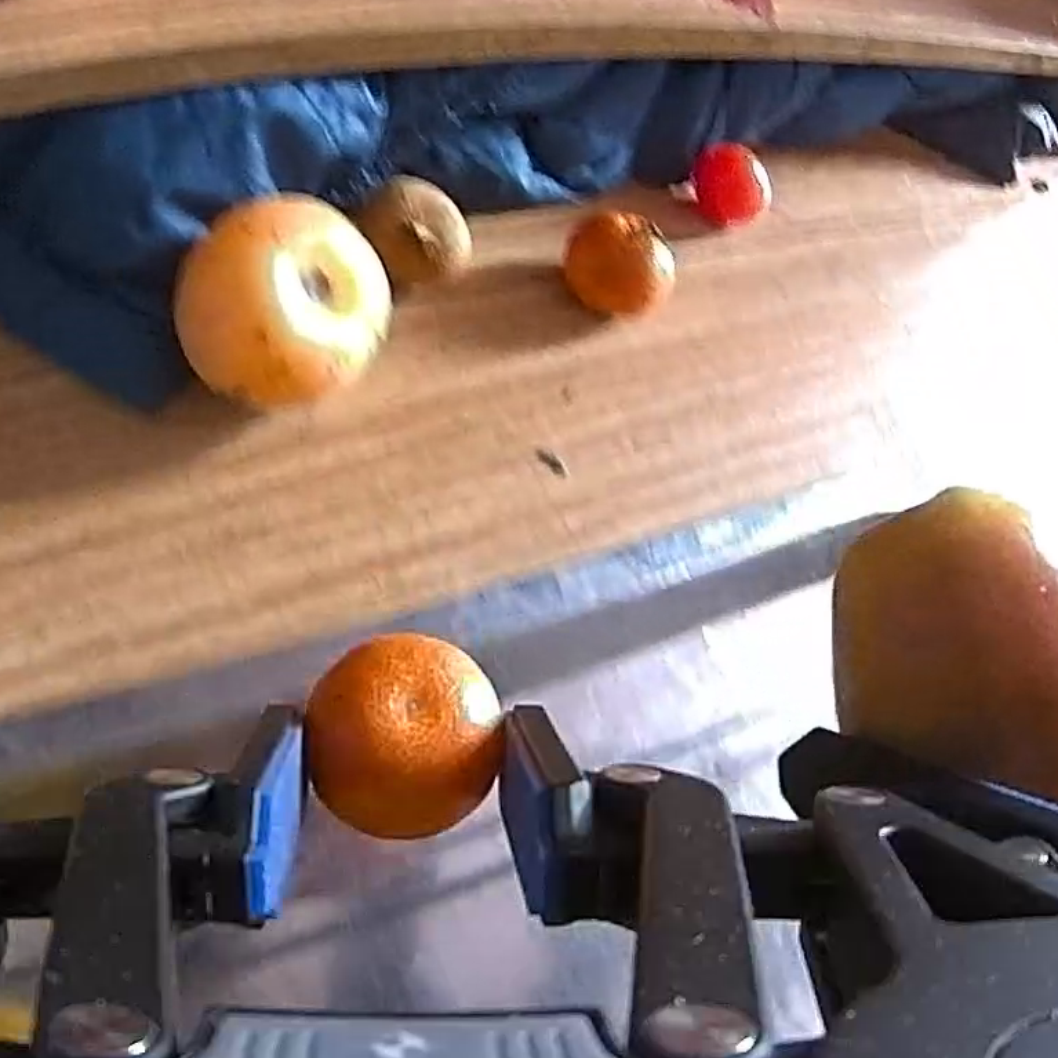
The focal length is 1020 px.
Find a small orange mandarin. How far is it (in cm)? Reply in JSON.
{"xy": [407, 734], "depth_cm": 14.2}
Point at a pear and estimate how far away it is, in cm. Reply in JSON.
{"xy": [981, 644], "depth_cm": 13.2}
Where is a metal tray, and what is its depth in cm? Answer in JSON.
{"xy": [669, 578], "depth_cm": 21.9}
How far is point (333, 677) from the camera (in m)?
0.151
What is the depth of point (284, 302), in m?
0.211
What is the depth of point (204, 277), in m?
0.209
